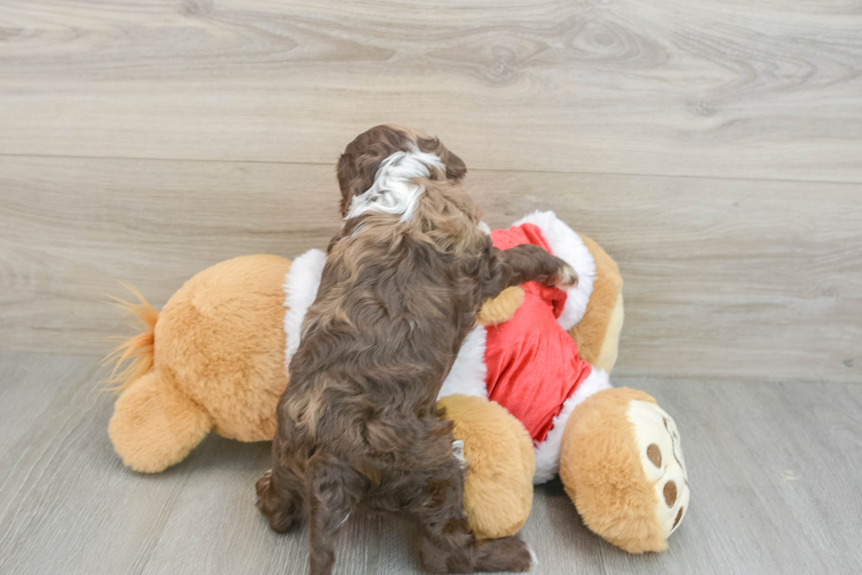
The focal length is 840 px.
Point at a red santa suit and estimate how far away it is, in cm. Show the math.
Pixel: (535, 347)
Endpoints: (535, 482), (551, 212)
Apparent size = sqrt((551 - 535)^2 + (482 - 212)^2) = 270 px
True size ≈ 20.2 cm
Distance = focal length * true size / apparent size = 840 * 20.2 / 270 = 62.8 cm
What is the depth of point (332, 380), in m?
0.542
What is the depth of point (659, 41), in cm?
68.1
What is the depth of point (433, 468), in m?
0.542
